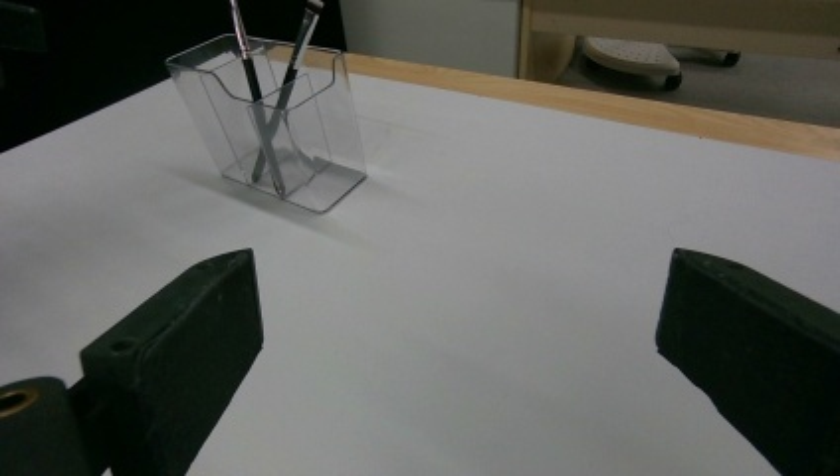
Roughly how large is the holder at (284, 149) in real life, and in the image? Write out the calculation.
Actual size: about 12.4 cm
Edge pixels: (251, 38), (283, 200)
Size in pixels = sqrt((283 - 251)^2 + (200 - 38)^2) = 165 px
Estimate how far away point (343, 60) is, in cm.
28.8
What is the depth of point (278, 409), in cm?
21.3
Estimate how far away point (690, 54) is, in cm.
184.2
